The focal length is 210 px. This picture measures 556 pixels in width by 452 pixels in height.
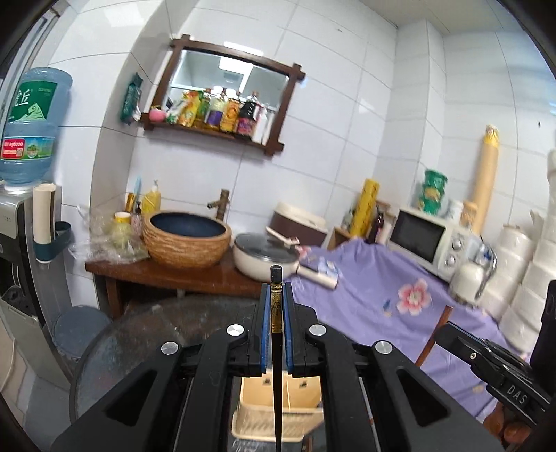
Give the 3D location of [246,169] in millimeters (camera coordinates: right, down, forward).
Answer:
(-165, -342, 1098)

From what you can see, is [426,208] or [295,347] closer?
[295,347]

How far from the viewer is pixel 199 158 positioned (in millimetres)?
997

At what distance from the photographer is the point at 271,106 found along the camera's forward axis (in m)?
1.022

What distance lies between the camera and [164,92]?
2.594 feet

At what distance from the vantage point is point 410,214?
0.947 metres

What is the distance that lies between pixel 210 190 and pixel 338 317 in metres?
0.872

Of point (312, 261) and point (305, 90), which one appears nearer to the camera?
point (312, 261)

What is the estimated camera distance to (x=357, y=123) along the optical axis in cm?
120.2

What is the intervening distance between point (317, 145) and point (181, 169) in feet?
2.554

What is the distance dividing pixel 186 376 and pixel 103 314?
95.8 cm

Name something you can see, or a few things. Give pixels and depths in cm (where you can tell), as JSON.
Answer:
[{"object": "purple flowered cloth", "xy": [382, 299], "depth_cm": 84.3}, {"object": "round glass table", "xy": [138, 341]}, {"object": "cream utensil basket", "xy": [259, 420]}, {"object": "wooden counter", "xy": [166, 275], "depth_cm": 68.8}, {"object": "lidded white pan", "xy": [263, 256], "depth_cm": 80.1}, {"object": "water dispenser bottle", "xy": [31, 129]}]

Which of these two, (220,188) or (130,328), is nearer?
(130,328)

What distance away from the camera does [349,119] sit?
3.858ft

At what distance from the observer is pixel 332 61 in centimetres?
100.2

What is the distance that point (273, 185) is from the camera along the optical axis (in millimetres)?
1175

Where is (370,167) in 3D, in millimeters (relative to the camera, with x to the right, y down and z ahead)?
(653, -465, 1341)

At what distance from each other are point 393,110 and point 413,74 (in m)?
0.356
